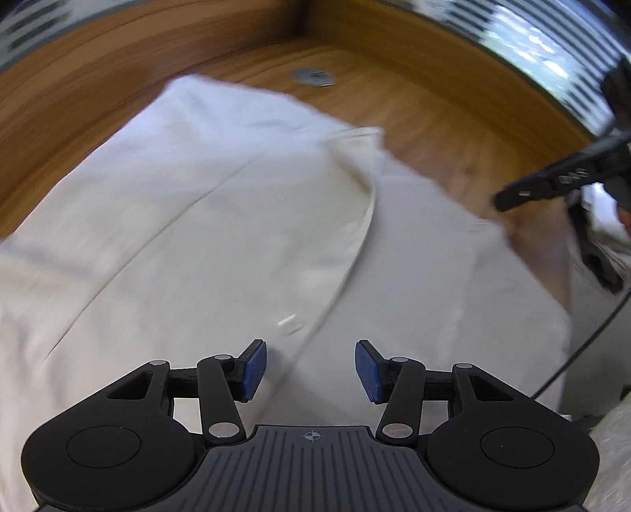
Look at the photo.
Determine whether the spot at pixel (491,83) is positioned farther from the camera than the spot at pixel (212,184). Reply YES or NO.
YES.
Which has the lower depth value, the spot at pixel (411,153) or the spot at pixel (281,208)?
spot at pixel (281,208)
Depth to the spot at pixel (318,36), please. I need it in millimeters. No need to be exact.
426
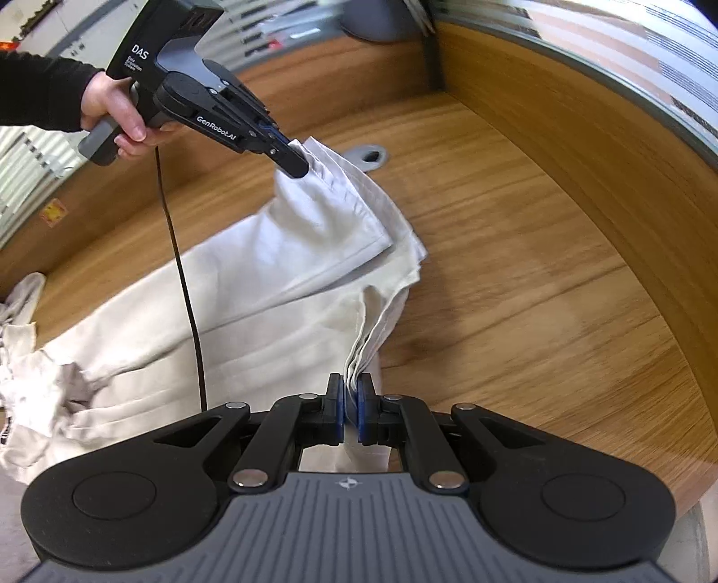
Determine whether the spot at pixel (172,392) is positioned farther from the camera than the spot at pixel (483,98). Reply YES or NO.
NO.
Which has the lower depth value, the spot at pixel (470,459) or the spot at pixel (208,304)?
spot at pixel (470,459)
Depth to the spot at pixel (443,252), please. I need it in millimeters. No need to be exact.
270
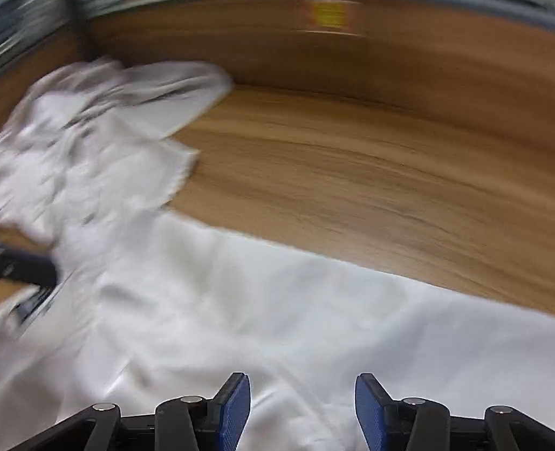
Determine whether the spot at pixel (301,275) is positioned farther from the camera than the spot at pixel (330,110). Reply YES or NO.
NO.
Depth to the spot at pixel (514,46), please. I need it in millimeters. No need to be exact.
306
